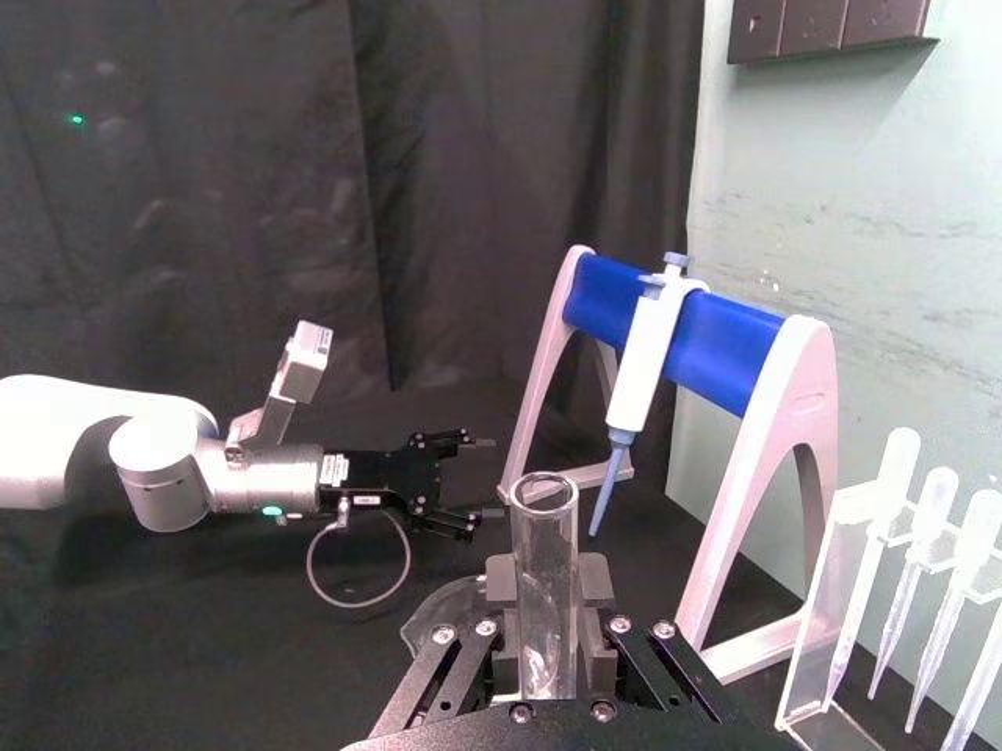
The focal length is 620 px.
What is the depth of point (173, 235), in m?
0.769
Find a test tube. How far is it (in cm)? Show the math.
Position in the image: (544, 496)
Edge pixels: (517, 585), (576, 585)
Size in pixels = 576 − 517 = 59 px
Real size ≈ 1.4 cm
Distance = focal length × real size / size in pixels = 620 × 1.4 / 59 = 14.7 cm
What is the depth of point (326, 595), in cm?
53.6
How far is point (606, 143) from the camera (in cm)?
92.0
